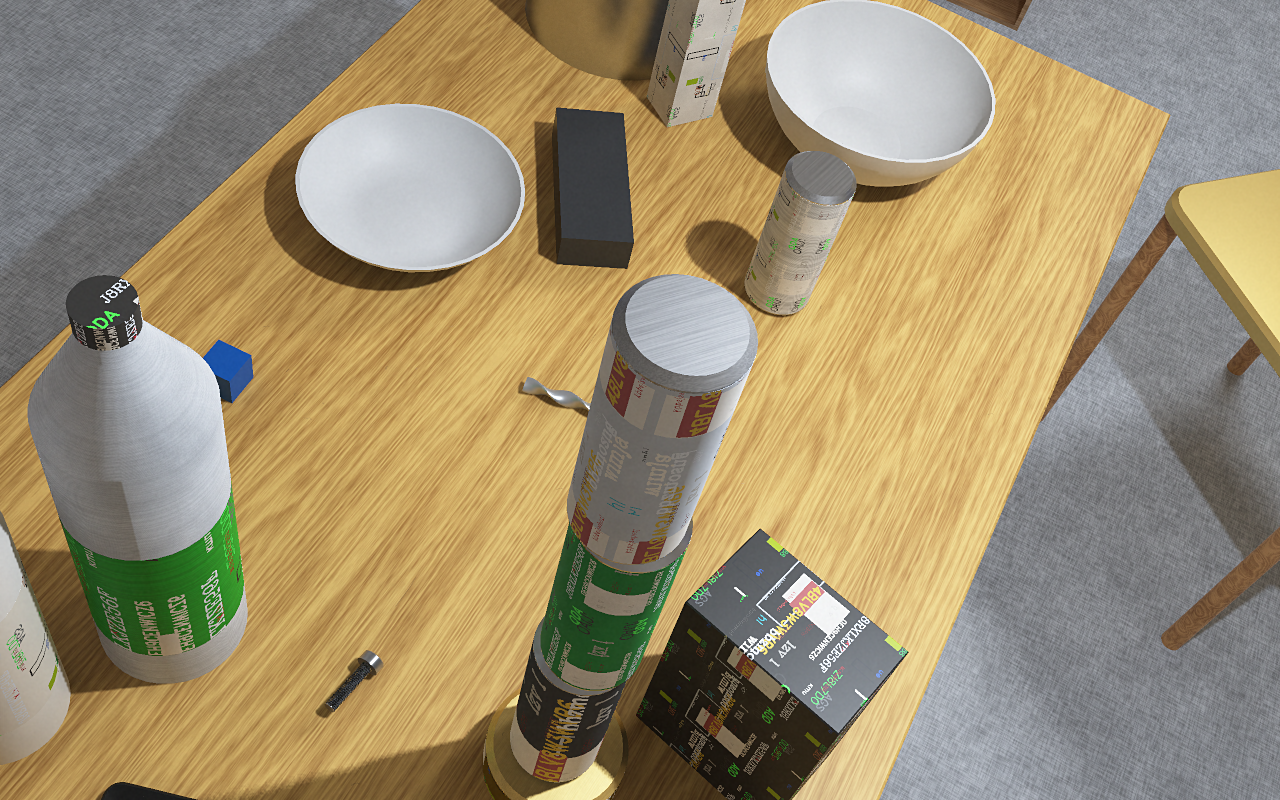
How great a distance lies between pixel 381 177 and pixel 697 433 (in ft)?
2.149

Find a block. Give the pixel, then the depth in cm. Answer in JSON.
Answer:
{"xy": [591, 189], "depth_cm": 108.0}

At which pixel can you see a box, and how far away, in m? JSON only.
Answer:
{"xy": [765, 674], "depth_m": 0.726}

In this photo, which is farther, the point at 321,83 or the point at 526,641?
the point at 321,83

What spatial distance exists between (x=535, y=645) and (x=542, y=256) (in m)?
0.440

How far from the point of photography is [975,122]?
1173 mm

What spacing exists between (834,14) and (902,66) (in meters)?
0.079

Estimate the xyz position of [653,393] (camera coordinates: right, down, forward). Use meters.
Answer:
(0.005, -0.002, 0.480)

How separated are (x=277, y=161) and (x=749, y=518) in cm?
46.6

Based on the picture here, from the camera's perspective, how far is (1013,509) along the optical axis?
193.9 cm

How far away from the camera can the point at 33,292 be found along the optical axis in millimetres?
1865

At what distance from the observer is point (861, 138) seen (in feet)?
3.966

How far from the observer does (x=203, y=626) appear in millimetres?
788

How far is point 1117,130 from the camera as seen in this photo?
1.282m

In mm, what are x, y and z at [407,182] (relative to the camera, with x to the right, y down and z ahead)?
(-184, -172, 1087)

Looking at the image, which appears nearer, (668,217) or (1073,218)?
(668,217)

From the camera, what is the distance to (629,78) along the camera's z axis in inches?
47.42

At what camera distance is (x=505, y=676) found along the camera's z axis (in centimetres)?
86.7

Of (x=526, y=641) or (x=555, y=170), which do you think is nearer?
(x=526, y=641)
